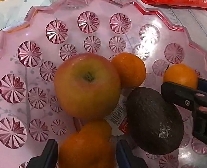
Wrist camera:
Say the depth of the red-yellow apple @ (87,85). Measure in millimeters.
Roughly 135 millimeters.

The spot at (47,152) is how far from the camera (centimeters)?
9.0 centimeters, roughly.

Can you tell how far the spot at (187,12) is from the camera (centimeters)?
About 37.1 centimeters from the camera.

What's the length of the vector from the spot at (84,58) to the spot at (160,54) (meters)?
Estimated: 0.118 meters.

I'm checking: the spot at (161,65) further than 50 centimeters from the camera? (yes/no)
no

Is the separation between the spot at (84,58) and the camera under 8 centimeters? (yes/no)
no

